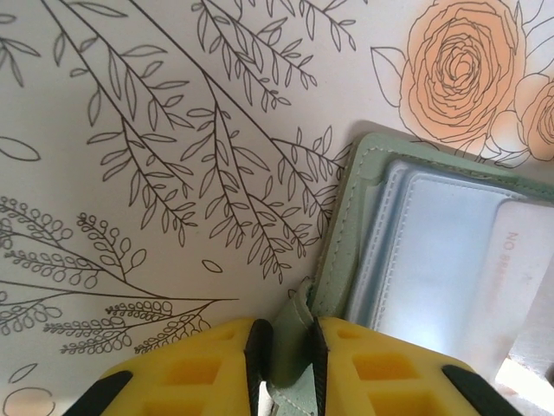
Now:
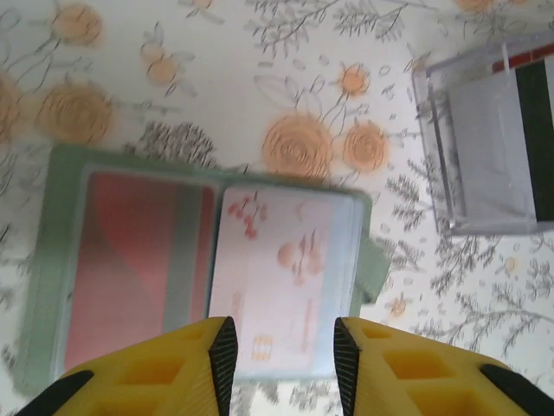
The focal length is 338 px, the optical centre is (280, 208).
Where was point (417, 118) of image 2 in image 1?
out of view
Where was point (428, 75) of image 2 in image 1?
out of view
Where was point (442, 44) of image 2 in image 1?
out of view
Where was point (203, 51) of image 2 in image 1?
out of view
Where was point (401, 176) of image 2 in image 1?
out of view
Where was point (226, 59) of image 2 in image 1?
out of view
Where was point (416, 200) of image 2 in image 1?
out of view
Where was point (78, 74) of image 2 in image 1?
out of view
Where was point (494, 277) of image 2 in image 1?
out of view
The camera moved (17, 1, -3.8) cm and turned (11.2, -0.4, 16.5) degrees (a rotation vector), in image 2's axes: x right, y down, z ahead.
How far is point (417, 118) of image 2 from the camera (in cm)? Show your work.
Same point in image 1: out of view, so can't triangulate
Estimated depth ~ 20.8 cm
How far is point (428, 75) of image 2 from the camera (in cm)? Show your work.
Same point in image 1: out of view, so can't triangulate
Estimated depth ~ 21.0 cm
